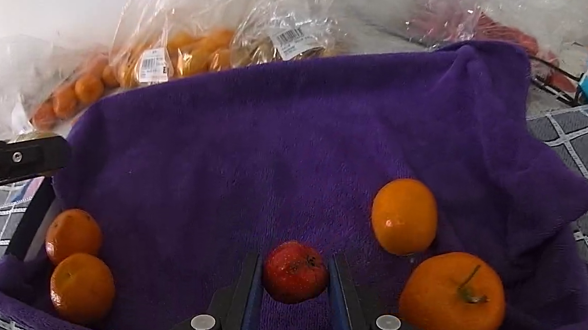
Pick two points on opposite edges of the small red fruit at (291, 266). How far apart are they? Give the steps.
Physical size ≈ 2.2 cm
Edges: (281, 244), (306, 300)
Size in the image = sqrt((306 - 281)^2 + (300 - 244)^2) = 61 px
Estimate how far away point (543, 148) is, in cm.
12.6
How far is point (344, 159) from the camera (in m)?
0.19
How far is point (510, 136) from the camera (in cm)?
14.4
